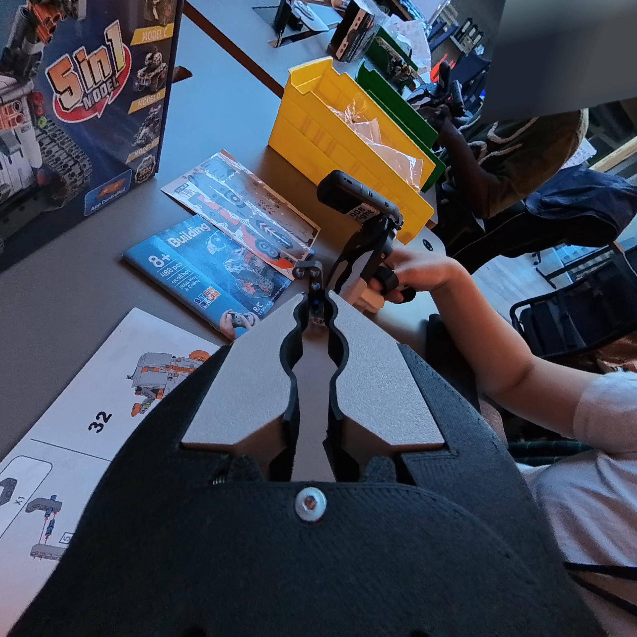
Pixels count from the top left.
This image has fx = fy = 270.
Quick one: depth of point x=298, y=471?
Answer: 0.228 m
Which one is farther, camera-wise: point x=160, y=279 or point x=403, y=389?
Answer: point x=160, y=279
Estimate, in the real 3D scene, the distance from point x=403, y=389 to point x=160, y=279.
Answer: 0.228 m
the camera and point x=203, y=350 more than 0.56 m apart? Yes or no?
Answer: no
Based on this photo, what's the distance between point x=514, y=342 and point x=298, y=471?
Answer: 0.369 m
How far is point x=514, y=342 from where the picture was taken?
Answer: 0.402 m
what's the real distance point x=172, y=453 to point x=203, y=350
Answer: 0.178 m
